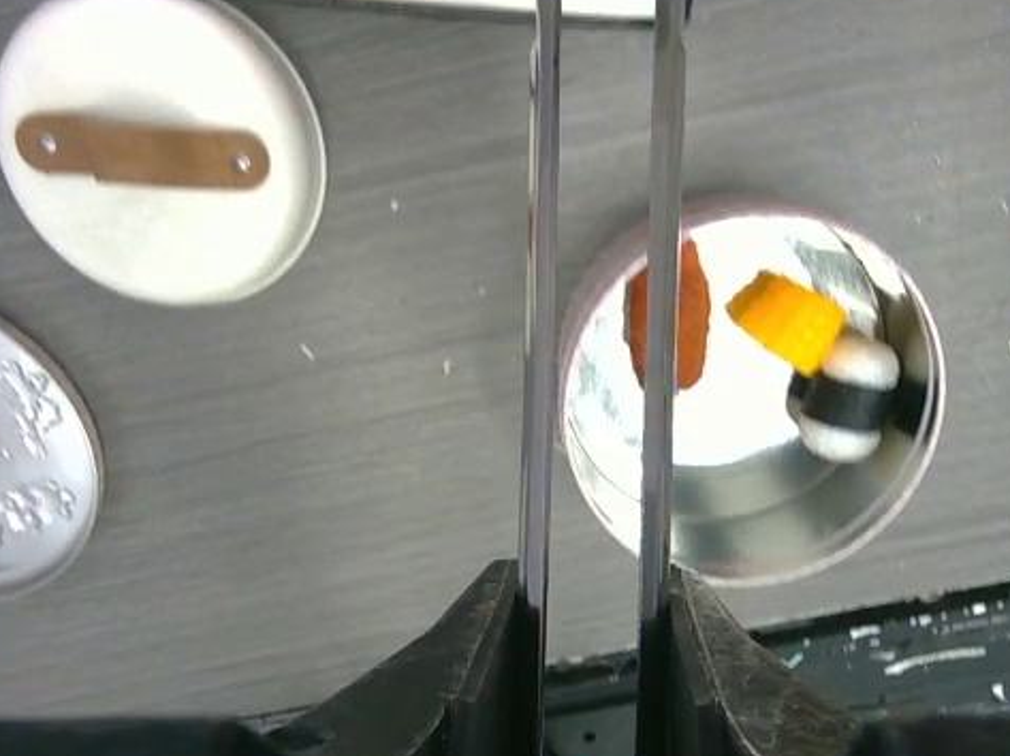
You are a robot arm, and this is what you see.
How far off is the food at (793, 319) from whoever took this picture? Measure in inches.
12.0 in.
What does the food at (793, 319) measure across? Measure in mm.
26 mm.
